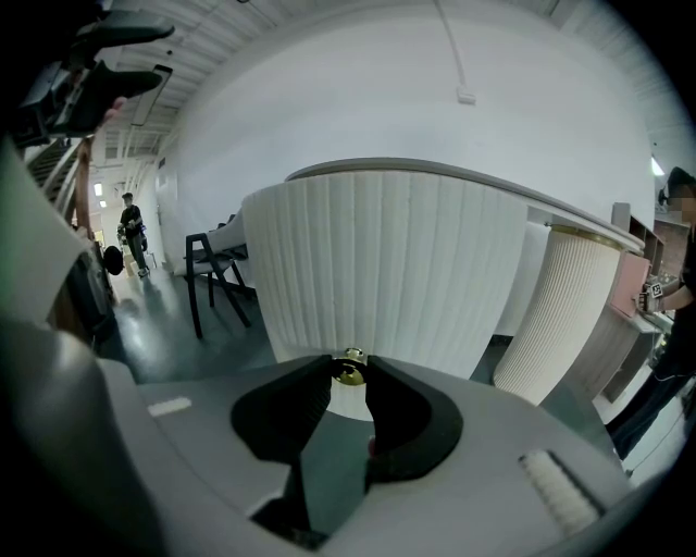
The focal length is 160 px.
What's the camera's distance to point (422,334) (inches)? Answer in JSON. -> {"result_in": 4.0}
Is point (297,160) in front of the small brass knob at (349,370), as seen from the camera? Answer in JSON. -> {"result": false}
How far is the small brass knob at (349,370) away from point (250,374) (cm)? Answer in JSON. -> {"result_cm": 5.9}
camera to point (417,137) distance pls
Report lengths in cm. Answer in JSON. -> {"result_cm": 58.2}
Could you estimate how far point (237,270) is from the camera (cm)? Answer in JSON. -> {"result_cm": 117.8}
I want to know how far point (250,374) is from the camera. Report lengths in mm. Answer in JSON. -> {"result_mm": 64}
